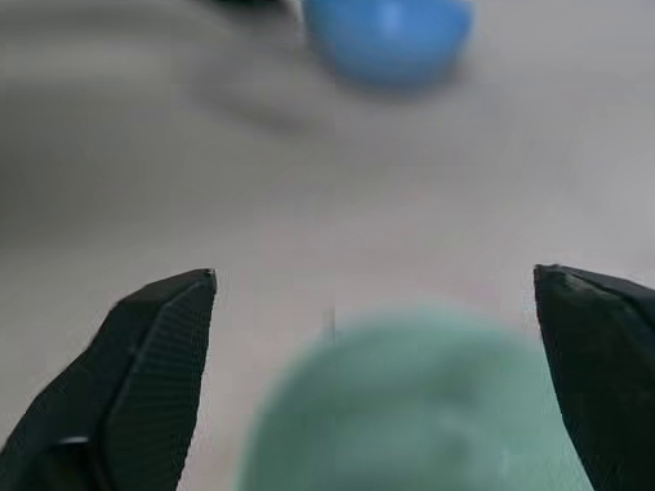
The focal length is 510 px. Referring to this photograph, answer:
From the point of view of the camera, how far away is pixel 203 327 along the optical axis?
95mm

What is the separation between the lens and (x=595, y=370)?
2.99 inches

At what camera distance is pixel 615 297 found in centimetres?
7.4

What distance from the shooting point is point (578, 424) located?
83 millimetres

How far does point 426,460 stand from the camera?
0.19 meters

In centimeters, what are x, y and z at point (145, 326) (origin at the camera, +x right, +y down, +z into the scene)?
(-2.5, 1.1, 7.0)

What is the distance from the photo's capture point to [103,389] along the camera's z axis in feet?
0.20

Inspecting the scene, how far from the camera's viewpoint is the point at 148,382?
0.221ft

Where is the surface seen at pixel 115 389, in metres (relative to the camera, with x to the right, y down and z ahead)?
(-0.025, 0.017, 0.061)

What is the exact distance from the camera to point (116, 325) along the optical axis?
7.2cm

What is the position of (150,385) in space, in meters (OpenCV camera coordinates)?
(-0.023, 0.019, 0.068)

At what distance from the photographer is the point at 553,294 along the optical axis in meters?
0.09
